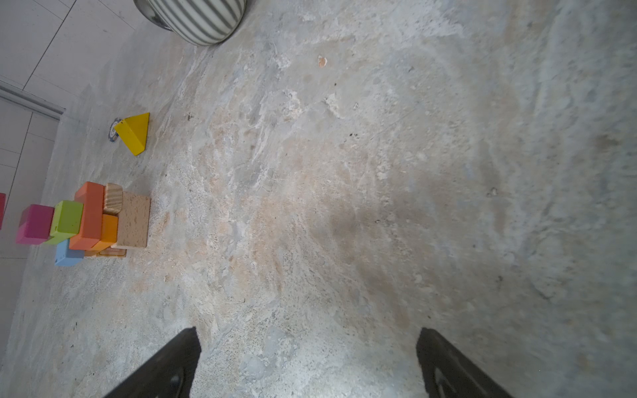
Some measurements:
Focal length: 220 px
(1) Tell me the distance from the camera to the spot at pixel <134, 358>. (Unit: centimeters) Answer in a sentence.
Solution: The depth is 23.6 cm.
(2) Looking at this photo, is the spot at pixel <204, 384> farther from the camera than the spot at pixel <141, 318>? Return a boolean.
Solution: False
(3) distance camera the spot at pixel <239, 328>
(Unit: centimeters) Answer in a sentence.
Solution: I'd estimate 17.3 cm.
